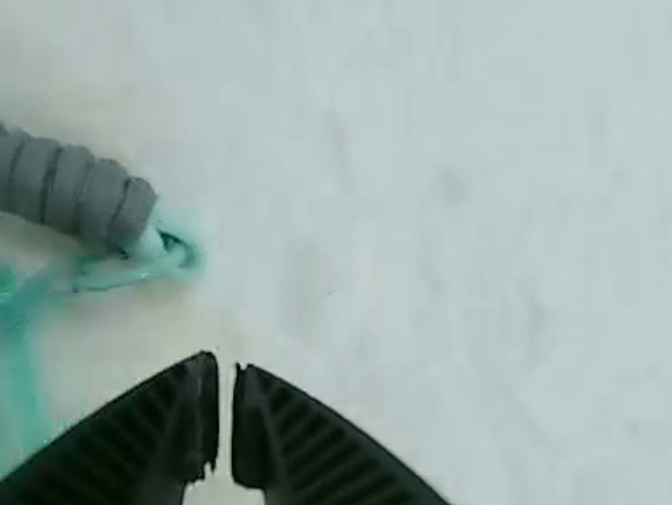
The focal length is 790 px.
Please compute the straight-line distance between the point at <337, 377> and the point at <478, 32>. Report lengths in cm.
7.7 cm.
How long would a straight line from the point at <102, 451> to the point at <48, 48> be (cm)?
8.9 cm.
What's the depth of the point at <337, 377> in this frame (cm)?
17.3 cm.
